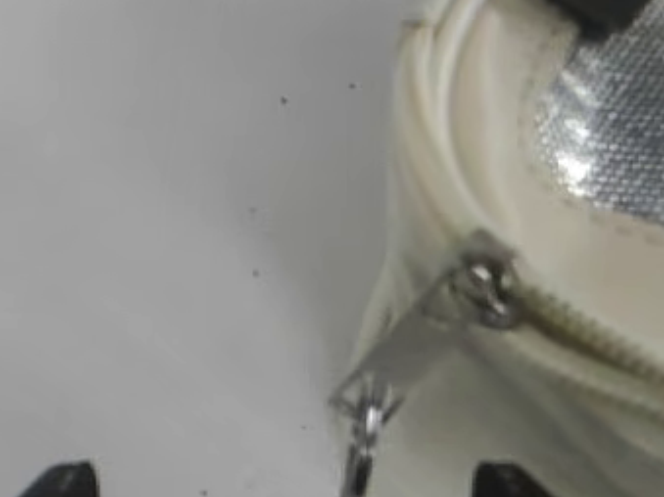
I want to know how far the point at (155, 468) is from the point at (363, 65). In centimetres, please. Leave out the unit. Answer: 11.9
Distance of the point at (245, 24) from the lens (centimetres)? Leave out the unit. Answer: 26.4
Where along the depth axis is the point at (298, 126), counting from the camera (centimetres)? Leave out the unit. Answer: 25.3
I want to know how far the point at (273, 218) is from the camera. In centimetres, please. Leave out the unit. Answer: 24.5
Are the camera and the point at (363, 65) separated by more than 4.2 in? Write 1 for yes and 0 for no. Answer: 1
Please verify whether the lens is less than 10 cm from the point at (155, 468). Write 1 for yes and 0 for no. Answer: 0
